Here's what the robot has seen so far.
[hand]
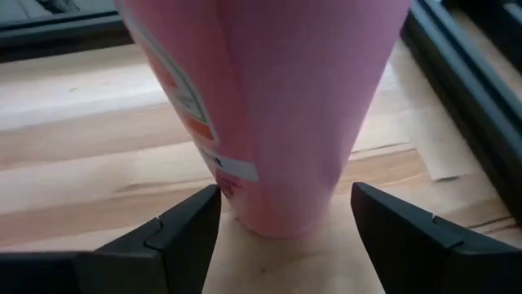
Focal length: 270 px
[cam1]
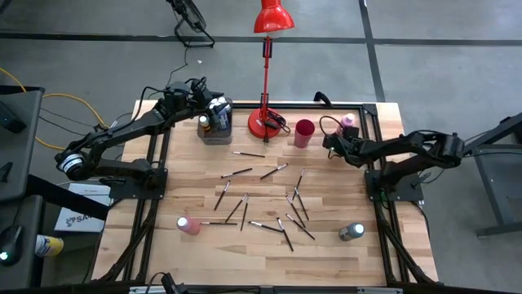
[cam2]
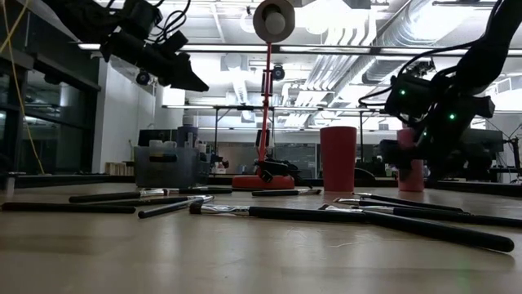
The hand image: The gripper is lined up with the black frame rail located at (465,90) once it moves 98 mm to the right and 34 mm up.
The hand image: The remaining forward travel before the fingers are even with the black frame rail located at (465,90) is 49 mm.
